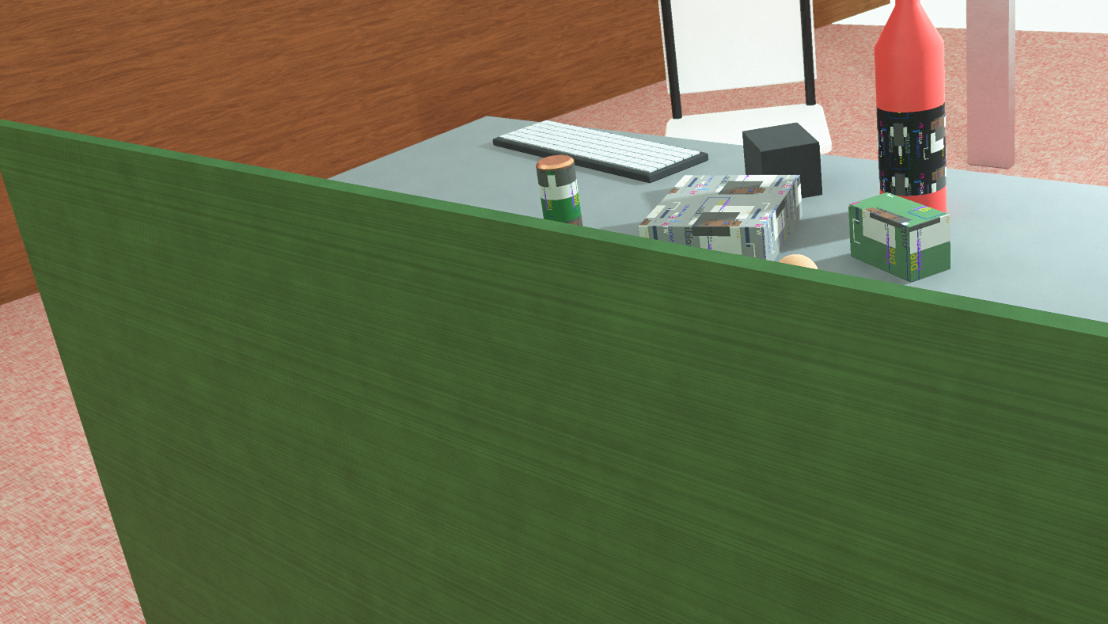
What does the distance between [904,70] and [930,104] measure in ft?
0.19

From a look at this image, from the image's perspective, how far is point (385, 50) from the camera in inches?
200.69

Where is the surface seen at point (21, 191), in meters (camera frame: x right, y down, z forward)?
(-0.777, -0.176, 1.870)

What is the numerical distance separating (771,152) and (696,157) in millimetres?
255

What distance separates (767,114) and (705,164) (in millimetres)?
1596

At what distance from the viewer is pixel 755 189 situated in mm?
1752

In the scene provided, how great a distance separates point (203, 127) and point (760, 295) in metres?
4.07

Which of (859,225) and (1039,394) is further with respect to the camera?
(859,225)

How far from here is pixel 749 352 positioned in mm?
999

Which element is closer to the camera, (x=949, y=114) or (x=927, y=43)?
(x=927, y=43)

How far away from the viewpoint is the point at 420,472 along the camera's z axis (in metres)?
1.41

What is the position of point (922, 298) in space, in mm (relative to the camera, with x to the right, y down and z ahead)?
(252, -9, 877)

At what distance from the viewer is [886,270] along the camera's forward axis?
1.59m

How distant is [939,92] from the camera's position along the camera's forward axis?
5.455 feet

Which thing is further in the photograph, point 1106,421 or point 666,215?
point 666,215

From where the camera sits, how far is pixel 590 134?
228.3 centimetres

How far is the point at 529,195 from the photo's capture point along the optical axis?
206.3 cm
